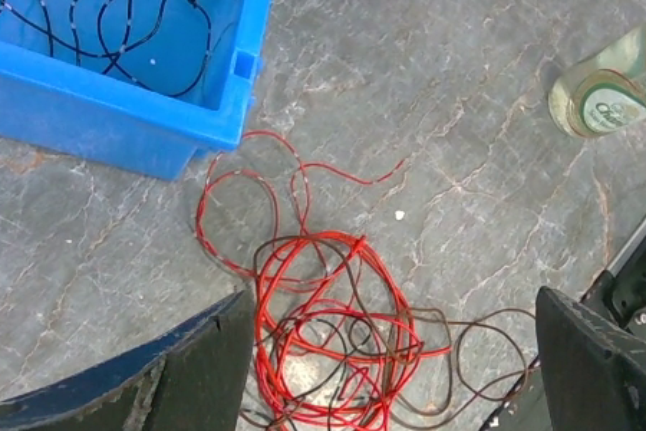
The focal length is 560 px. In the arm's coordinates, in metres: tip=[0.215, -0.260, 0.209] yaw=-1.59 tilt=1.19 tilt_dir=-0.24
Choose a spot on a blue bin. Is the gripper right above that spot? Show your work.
Blue bin: pixel (16, 104)
Where the gripper would land: (232, 348)
Error right in the image ≈ -0.110 m
Error up in the image ≈ 0.095 m
Image right, in the arm's axes = (cos(yaw), sin(yaw)) = (cos(-1.59), sin(-1.59)) = (-0.019, -1.000)
Image up, in the arm's axes = (-sin(yaw), cos(yaw)) = (1.000, -0.019)
Move = error right × image right + error up × image up = -0.110 × (-0.019, -1.000) + 0.095 × (1.000, -0.019) = (0.097, 0.108) m
New position = tip + move = (0.215, -0.260) + (0.097, 0.108) = (0.312, -0.152) m
Distance to move = √(0.097² + 0.108²) = 0.145 m
Lined up (within 0.02 m)? 0.145 ≥ 0.02, so no
